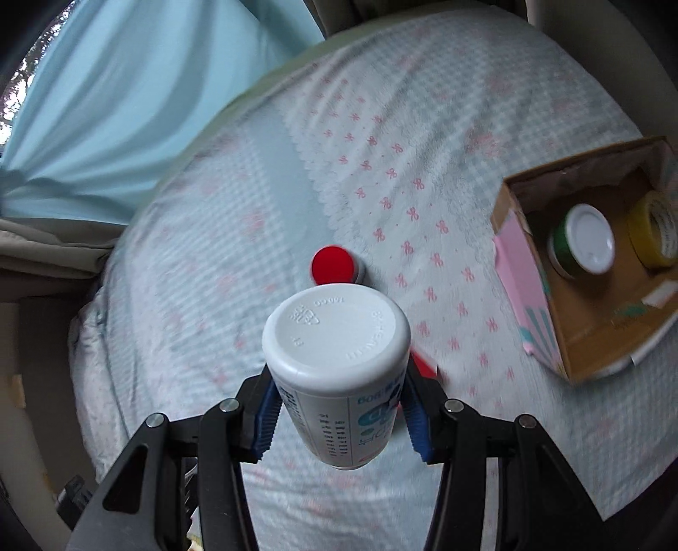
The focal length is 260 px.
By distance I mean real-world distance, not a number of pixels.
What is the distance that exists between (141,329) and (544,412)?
80.9cm

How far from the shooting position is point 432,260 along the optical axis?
0.277m

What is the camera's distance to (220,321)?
39.5cm

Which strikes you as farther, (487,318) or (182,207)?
(182,207)

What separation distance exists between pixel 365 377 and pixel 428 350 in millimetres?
226

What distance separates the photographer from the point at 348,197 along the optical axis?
1.051 feet

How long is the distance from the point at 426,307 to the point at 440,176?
0.519ft

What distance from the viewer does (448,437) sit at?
6.6cm

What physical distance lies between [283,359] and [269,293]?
0.296 meters

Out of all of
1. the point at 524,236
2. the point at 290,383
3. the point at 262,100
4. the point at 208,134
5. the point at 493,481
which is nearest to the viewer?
the point at 290,383

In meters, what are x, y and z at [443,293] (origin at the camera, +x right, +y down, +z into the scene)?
(0.116, 0.004, 0.270)

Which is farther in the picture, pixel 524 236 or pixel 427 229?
pixel 427 229

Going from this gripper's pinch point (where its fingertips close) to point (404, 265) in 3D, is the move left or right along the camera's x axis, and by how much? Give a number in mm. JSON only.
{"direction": "right", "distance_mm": 75}

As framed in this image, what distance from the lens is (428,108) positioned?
0.914ft

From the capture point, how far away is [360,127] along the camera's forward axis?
318 millimetres

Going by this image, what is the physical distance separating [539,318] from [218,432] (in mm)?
237

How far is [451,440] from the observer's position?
0.065 m

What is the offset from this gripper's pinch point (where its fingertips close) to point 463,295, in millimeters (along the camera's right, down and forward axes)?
(135, -31, 131)

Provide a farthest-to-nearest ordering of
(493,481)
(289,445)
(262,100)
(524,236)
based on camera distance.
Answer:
(262,100), (289,445), (493,481), (524,236)

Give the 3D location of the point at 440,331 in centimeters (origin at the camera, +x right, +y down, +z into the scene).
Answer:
(11.2, 4.5, 26.9)

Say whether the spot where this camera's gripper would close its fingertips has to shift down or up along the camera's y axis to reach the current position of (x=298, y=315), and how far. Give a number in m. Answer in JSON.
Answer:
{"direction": "up", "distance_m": 0.028}

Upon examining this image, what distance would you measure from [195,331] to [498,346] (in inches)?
18.71

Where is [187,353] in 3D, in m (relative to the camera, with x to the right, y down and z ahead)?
(-0.292, 0.122, 0.430)

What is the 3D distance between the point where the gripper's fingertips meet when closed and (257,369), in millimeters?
275

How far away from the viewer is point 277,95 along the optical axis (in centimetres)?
37.9

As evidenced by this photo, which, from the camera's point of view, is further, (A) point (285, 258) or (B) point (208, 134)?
(B) point (208, 134)

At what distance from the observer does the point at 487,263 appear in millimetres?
251
